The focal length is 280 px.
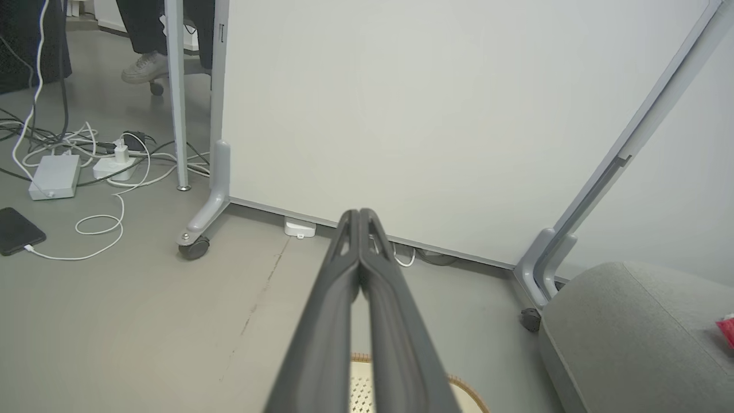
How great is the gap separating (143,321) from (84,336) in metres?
0.093

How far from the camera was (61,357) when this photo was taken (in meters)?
0.437

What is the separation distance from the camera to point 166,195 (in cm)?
84.8

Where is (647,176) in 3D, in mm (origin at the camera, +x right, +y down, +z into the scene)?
(750, -56, 719)

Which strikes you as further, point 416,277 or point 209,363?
point 416,277

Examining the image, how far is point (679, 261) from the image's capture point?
85.5 centimetres

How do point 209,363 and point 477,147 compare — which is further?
point 477,147

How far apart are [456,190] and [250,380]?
635 mm

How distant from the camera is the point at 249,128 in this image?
70.1 centimetres

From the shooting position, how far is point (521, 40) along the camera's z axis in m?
0.584

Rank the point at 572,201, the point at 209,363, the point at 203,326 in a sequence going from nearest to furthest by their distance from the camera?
the point at 209,363 → the point at 203,326 → the point at 572,201

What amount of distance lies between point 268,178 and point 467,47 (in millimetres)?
584

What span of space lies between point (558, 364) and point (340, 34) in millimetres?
846

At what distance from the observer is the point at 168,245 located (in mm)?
694

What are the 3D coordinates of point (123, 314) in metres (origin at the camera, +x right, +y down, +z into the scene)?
(-0.481, 0.231, 0.528)

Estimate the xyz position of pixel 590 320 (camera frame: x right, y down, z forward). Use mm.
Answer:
(443, 245, 538)

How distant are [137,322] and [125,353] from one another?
6.3 cm

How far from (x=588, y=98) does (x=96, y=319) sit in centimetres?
113.9

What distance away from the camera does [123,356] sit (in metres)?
0.469

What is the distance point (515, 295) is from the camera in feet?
2.930

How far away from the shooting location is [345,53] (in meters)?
0.610

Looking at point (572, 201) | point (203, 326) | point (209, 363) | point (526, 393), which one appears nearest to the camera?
point (209, 363)

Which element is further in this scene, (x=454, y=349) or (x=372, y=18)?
(x=454, y=349)
